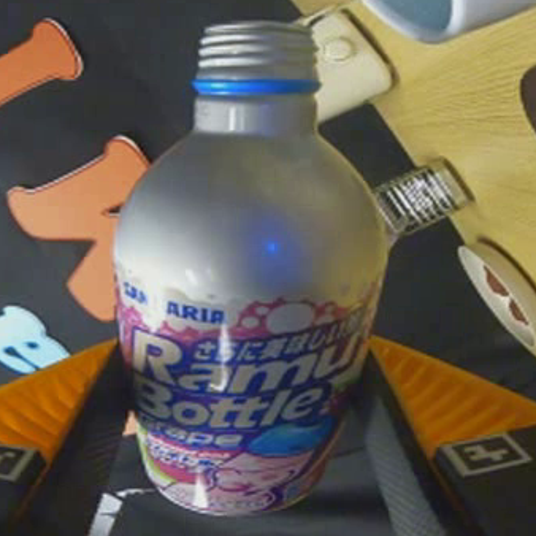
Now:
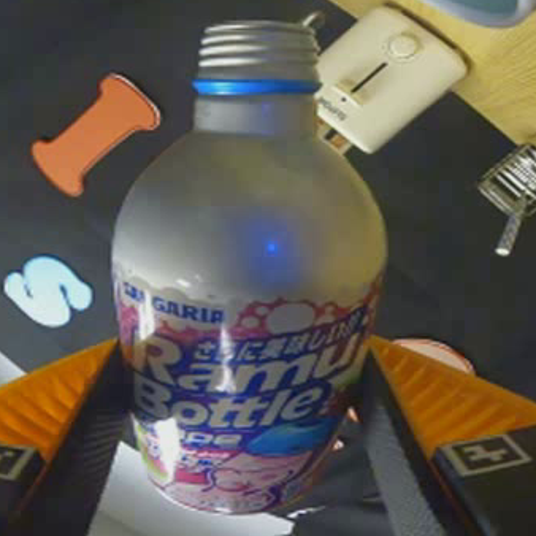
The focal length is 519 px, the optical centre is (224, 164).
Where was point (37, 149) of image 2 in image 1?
out of view
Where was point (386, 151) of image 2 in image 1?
hidden
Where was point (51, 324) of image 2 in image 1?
out of view
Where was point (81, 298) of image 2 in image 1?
out of view
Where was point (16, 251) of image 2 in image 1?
out of view
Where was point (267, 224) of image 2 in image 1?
moved
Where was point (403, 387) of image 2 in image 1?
on the gripper
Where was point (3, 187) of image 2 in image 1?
out of view
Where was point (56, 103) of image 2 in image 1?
out of view
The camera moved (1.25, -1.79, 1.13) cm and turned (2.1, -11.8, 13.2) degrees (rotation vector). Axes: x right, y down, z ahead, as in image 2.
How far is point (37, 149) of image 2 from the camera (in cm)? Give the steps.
In image 1: out of view, so can't triangulate
Depth ≈ 97.7 cm
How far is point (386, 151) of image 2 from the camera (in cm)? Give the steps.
In image 1: hidden, so can't triangulate
Depth ≈ 86.4 cm
